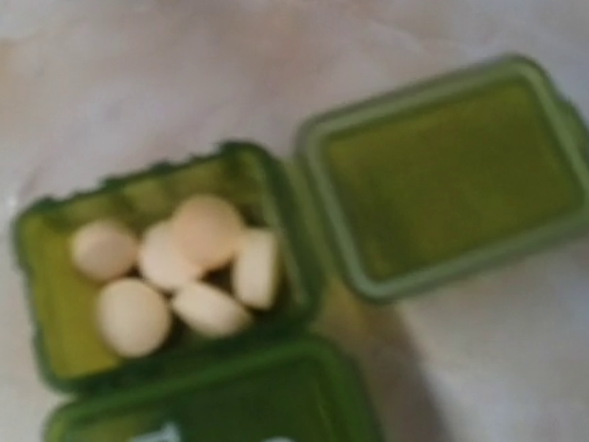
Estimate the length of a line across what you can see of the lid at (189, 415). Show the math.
Real span ≈ 4.0 cm
Edges: (53, 415), (373, 415)
Span in pixels = 373 − 53 = 320 px
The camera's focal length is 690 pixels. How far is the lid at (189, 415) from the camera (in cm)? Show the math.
Distance = focal length × real span / span in pixels = 690 × 4.0 / 320 = 8.6 cm
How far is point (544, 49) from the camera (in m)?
0.124
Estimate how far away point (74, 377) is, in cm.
8.9
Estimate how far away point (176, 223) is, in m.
0.105
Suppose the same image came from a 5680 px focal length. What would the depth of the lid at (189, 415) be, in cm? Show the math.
Distance = focal length × real span / span in pixels = 5680 × 4.0 / 320 = 71.0 cm
